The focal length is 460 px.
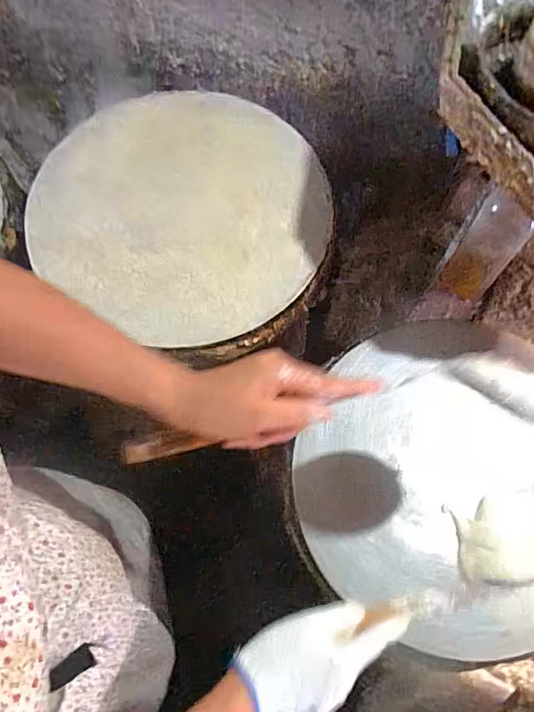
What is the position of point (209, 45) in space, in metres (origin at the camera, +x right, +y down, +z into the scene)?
(-0.081, -0.459, 0.784)

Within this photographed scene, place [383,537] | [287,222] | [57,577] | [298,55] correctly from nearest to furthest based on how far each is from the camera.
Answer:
[57,577] → [383,537] → [287,222] → [298,55]

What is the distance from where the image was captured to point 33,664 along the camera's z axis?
265 millimetres

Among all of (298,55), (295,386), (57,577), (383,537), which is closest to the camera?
(295,386)

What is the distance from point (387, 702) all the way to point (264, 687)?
431 millimetres

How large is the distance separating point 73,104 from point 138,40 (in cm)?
20.4

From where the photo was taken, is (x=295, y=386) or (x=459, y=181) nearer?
(x=295, y=386)

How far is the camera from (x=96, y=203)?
25.51 inches

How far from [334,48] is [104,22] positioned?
354mm

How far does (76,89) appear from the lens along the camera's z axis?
2.999ft

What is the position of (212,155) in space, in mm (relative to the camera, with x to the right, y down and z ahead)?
(-68, -256, 661)

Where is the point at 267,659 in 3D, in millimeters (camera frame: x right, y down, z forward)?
(2, 270, 370)

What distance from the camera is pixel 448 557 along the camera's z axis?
453 mm

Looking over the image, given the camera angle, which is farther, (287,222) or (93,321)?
(287,222)

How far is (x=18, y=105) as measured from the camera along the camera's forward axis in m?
0.951

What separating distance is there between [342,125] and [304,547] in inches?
26.51

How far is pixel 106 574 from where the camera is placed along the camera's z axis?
1.517 feet

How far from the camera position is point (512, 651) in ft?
1.363

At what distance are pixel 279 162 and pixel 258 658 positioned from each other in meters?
0.583

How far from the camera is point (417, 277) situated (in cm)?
82.9

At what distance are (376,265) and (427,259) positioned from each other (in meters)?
0.093

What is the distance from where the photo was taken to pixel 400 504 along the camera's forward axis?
485mm

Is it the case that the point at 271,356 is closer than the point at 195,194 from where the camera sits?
Yes
